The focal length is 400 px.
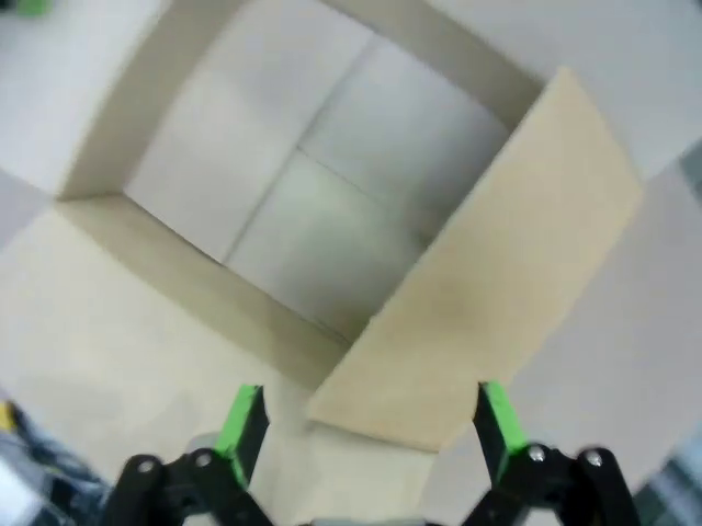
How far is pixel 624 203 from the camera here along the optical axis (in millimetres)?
209

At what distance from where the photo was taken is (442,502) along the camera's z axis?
0.41 m

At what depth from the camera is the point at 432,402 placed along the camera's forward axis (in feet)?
0.76

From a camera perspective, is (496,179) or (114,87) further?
(114,87)

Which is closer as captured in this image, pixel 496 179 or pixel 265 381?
pixel 496 179

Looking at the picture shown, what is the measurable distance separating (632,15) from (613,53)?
27mm

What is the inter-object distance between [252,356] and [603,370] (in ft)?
1.18

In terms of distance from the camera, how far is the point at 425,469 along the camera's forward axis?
256 millimetres

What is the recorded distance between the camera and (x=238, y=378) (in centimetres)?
25.2

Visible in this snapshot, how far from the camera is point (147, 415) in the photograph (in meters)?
0.21

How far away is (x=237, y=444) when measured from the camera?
0.10 m

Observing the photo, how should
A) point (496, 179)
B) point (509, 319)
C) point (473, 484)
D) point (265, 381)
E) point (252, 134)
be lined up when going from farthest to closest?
point (473, 484) > point (252, 134) > point (265, 381) > point (509, 319) > point (496, 179)

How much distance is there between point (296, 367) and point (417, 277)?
0.13 m

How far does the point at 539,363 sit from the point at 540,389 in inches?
1.27

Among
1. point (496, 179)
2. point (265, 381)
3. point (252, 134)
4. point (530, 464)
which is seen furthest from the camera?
point (252, 134)

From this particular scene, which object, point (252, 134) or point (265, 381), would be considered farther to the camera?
point (252, 134)

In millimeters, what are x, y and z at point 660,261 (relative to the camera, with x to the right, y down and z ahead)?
(328, -11, 330)

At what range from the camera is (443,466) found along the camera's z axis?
0.39 metres

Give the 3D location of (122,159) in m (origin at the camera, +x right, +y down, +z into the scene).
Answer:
(-0.202, -0.099, 0.298)

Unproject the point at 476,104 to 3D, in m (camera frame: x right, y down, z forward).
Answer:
(0.106, -0.142, 0.306)

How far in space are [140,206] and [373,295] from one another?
0.24m

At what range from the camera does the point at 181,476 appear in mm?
88

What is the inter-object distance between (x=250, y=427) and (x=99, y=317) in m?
0.17
